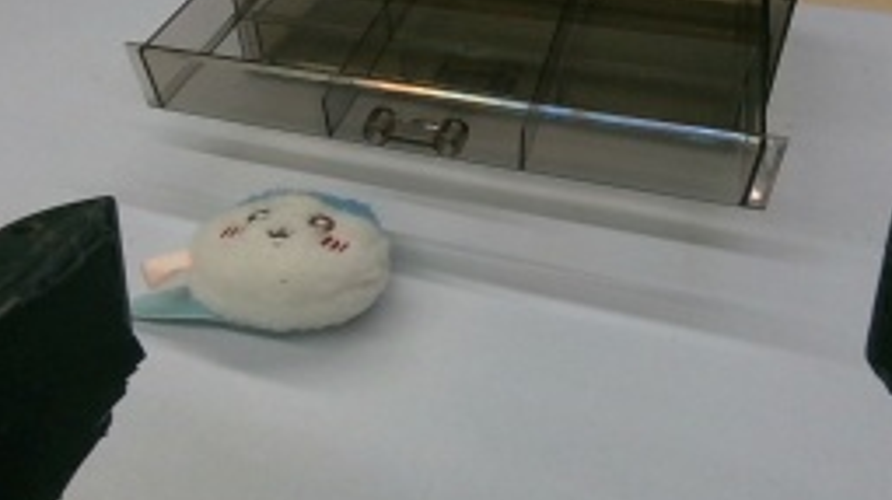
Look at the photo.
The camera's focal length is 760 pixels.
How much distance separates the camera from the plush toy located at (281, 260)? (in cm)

22.9 cm

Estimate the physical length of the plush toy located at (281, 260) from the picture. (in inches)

3.1 in

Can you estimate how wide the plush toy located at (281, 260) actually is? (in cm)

4.5 cm

